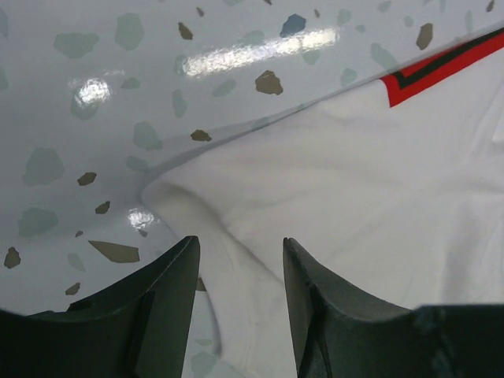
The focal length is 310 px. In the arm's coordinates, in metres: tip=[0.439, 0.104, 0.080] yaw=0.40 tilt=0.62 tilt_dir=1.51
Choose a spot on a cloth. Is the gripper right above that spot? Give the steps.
Cloth: at (382, 176)
Spot straight below the gripper: (213, 199)
Error right in the image ≈ 0.141 m
Error up in the image ≈ 0.005 m
Image right, in the arm's axes = (cos(yaw), sin(yaw)) = (cos(0.40), sin(0.40)) = (0.921, 0.389)
Image up, in the arm's axes = (-sin(yaw), cos(yaw)) = (-0.389, 0.921)
Move = error right × image right + error up × image up = 0.141 × (0.921, 0.389) + 0.005 × (-0.389, 0.921) = (0.128, 0.059) m
Target = tip + move = (0.439, 0.104) + (0.128, 0.059) = (0.567, 0.163) m
Distance to move = √(0.128² + 0.059²) = 0.141 m
Lined up (within 0.02 m)? 0.141 ≥ 0.02, so no
